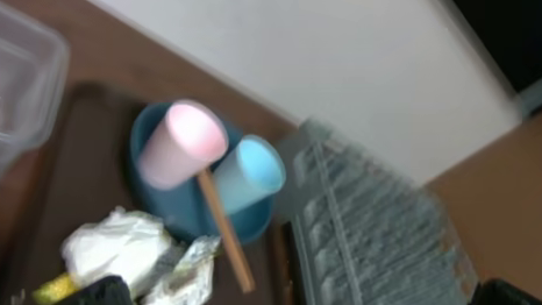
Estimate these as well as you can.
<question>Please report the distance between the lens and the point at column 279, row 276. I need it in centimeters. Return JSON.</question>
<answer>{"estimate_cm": 50.6}</answer>
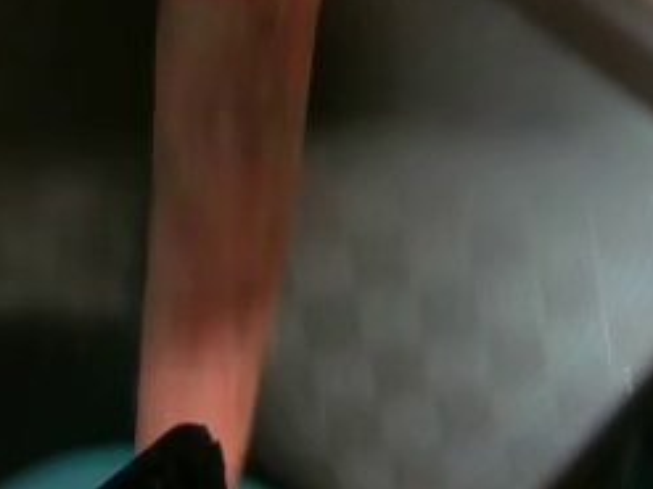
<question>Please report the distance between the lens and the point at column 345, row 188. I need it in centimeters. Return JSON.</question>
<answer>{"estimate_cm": 17.3}</answer>
